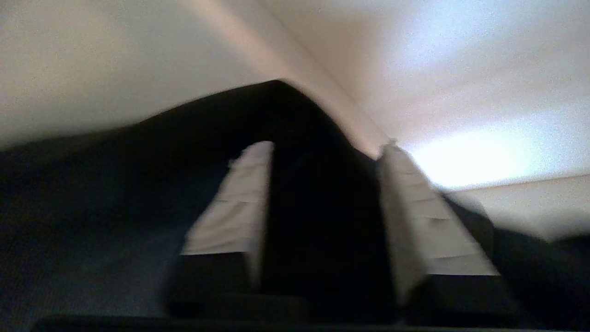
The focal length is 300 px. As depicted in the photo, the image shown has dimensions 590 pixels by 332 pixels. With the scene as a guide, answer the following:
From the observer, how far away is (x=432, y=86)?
48.3 cm

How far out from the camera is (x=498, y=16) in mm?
357

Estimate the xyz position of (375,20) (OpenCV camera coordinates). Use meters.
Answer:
(0.104, -0.195, 0.387)

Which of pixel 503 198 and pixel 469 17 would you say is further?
pixel 503 198

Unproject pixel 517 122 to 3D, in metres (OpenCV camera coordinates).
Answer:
(0.383, -0.083, 0.512)

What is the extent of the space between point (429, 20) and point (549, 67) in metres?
0.190

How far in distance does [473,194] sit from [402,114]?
0.351m

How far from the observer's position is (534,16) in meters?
0.350

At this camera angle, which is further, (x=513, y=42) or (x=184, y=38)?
(x=513, y=42)

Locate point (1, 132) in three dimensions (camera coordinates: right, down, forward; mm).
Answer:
(-182, -24, 183)

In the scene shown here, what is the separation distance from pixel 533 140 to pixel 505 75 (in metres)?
0.204

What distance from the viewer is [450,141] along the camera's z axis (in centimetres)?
60.3

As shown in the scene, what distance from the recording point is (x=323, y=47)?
1.441 feet

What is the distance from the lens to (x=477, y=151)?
60.8 cm

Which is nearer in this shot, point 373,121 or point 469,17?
point 469,17

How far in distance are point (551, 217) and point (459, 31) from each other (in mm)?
492

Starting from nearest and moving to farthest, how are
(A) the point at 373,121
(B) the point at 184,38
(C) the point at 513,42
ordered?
1. (B) the point at 184,38
2. (C) the point at 513,42
3. (A) the point at 373,121

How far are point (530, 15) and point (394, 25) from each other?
15.4cm

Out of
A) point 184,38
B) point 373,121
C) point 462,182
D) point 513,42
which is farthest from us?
point 462,182

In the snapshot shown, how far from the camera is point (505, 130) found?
0.534 meters

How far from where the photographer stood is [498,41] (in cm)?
38.7

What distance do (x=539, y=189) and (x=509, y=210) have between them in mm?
73

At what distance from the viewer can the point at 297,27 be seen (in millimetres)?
420
